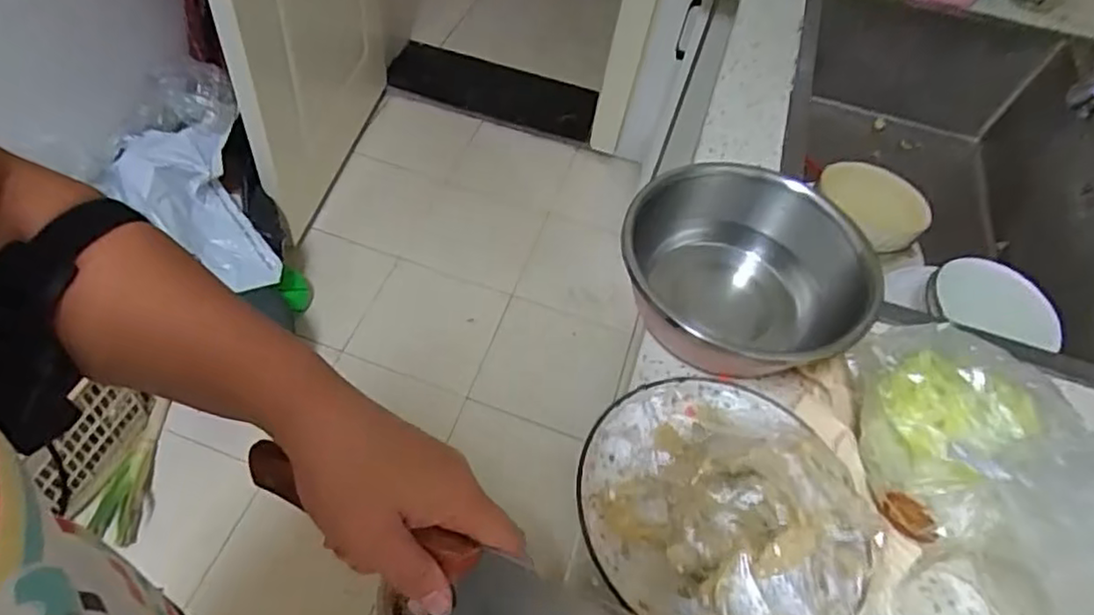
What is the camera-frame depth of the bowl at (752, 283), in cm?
59.6
